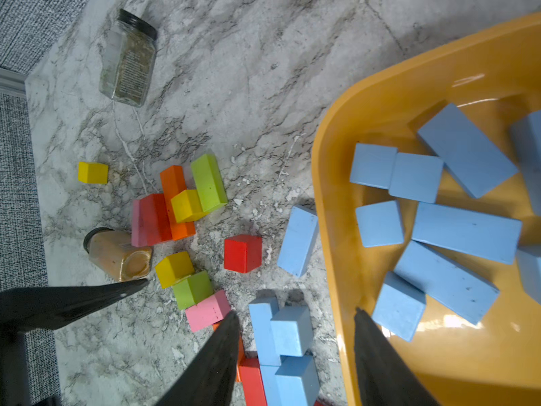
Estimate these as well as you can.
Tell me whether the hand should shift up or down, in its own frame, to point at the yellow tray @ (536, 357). down
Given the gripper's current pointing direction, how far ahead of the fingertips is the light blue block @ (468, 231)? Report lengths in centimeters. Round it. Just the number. 7
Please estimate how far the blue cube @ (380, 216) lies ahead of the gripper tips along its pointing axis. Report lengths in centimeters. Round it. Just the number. 8
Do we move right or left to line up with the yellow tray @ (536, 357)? right
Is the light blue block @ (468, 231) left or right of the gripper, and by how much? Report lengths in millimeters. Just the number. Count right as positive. 119
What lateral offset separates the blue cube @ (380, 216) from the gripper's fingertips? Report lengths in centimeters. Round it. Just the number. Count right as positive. 6
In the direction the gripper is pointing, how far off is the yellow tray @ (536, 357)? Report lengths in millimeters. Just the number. 33
